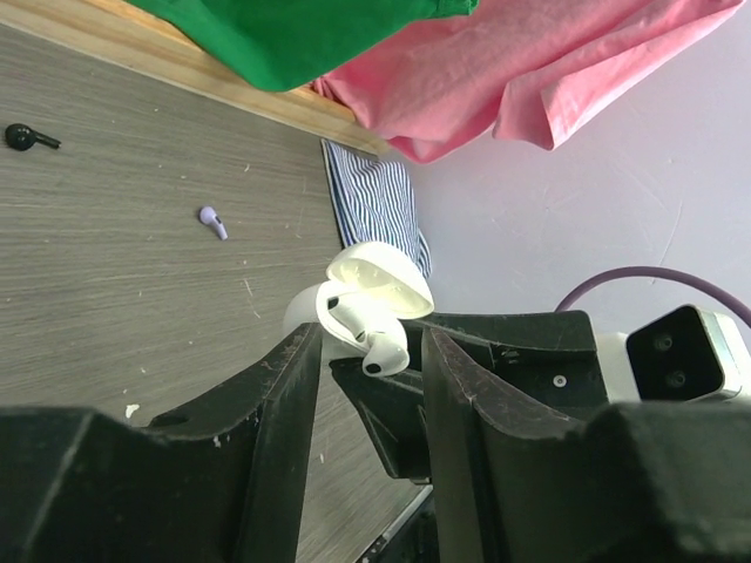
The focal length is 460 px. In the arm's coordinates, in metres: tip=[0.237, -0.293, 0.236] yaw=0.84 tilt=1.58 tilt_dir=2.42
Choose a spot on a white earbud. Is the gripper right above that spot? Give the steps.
White earbud: at (371, 323)
Where the gripper would land: (354, 340)
Offset right in the picture ≈ 0.002 m
Offset up in the picture ≈ 0.006 m
Picture right, in the arm's axes = (cos(yaw), sin(yaw)) = (cos(0.84), sin(0.84)) = (0.667, 0.745)
Picture up, in the arm's axes = (-sin(yaw), cos(yaw)) = (-0.745, 0.667)
Move = offset right × picture right + offset up × picture up = 0.002 × (0.667, 0.745) + 0.006 × (-0.745, 0.667) = (-0.003, 0.005) m
Target = tip + move = (0.237, -0.293) + (-0.003, 0.005) = (0.234, -0.288) m
Length of the move = √((-0.003)² + 0.005²) = 0.006 m
Lined up (within 0.02 m)? 0.006 < 0.02, so yes
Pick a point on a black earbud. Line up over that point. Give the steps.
Black earbud: at (21, 137)
Where the gripper would land: (354, 340)
Offset right in the picture ≈ -0.102 m
Offset up in the picture ≈ 0.172 m
Picture right, in the arm's axes = (cos(yaw), sin(yaw)) = (cos(0.84), sin(0.84)) = (0.667, 0.745)
Picture up, in the arm's axes = (-sin(yaw), cos(yaw)) = (-0.745, 0.667)
Move = offset right × picture right + offset up × picture up = -0.102 × (0.667, 0.745) + 0.172 × (-0.745, 0.667) = (-0.196, 0.039) m
Target = tip + move = (0.237, -0.293) + (-0.196, 0.039) = (0.041, -0.254) m
Length of the move = √((-0.196)² + 0.039²) = 0.200 m
Lined up already (within 0.02 m)? 0.200 ≥ 0.02, so no
